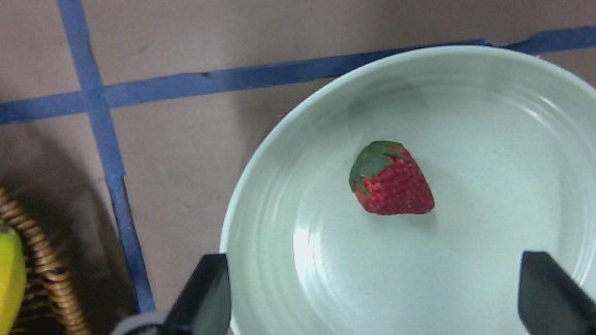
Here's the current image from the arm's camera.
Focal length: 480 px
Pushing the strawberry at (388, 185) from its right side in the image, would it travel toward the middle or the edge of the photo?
the middle

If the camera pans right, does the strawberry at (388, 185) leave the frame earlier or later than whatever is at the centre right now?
later

